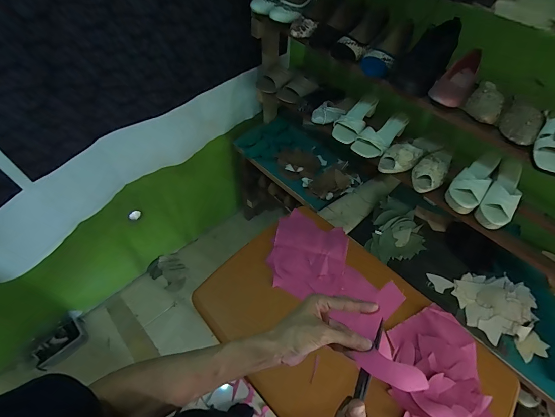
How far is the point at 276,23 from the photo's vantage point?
855 mm

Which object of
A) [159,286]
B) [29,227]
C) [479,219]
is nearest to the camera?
[479,219]

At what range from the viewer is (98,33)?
67.6 centimetres

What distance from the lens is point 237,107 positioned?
1222 millimetres

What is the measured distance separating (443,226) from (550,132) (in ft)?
1.636

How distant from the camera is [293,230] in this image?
2.905 feet

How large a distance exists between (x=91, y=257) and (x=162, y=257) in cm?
38.2

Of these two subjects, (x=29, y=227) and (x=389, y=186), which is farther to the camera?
(x=389, y=186)

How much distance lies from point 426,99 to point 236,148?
2.466 feet

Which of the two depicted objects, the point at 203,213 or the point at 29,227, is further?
the point at 203,213

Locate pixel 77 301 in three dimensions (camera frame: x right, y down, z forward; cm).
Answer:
(-94.6, 43.8, 138.2)

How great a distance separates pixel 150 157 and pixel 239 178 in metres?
0.507

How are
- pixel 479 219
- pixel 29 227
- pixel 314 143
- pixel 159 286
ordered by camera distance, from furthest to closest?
pixel 159 286 → pixel 314 143 → pixel 29 227 → pixel 479 219

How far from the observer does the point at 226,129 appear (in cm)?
125.8

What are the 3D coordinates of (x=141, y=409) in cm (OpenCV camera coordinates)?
(-16.4, 24.1, 35.2)

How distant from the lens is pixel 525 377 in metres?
0.825

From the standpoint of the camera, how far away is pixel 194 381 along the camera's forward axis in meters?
0.373

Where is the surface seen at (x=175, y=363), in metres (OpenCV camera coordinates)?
(-0.132, 0.201, 0.379)

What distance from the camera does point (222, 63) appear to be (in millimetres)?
1031

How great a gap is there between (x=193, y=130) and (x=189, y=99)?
130 millimetres

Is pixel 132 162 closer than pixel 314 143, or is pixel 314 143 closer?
pixel 132 162

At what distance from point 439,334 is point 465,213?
12.67 inches

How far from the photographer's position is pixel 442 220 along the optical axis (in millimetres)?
1068
